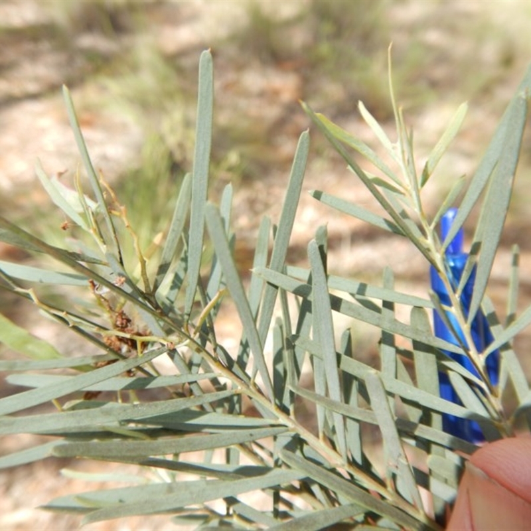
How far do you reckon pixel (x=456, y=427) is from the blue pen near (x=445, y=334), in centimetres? ~1.8 cm
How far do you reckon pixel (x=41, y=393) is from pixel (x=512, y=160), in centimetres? ~6.6 cm
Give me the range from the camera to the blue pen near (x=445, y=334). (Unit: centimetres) ~18.1 cm
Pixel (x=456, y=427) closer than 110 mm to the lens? No
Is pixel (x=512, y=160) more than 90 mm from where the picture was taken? Yes
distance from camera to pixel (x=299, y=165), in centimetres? ~11.9 cm
